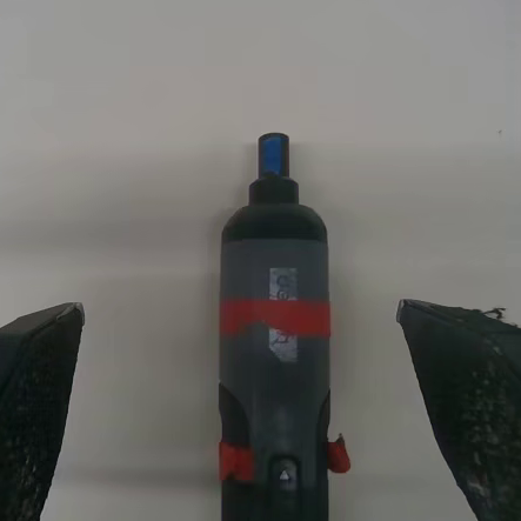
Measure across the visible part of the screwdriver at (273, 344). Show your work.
Real size ≈ 3.2 cm
Opposite edges: (219, 344), (329, 344)
Size in pixels = 329 − 219 = 110 px
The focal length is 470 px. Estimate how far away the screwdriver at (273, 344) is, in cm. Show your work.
Distance = focal length × real size / size in pixels = 470 × 3.2 / 110 = 13.7 cm
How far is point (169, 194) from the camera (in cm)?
16.1
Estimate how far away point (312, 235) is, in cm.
13.3
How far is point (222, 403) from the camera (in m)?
0.14
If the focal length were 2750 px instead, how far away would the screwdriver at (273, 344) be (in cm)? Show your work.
Distance = focal length × real size / size in pixels = 2750 × 3.2 / 110 = 80.0 cm
